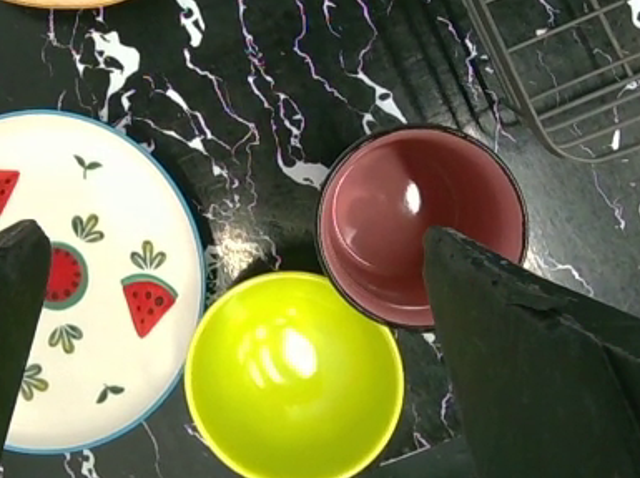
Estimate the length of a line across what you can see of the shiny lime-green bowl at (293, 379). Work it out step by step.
True size ≈ 11.2 cm
Edge pixels: (206, 313), (378, 456)
Apparent size = √((378 - 206)² + (456 - 313)²) = 224 px
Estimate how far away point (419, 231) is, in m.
0.287
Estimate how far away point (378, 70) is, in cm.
38.6
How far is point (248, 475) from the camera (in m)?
0.330
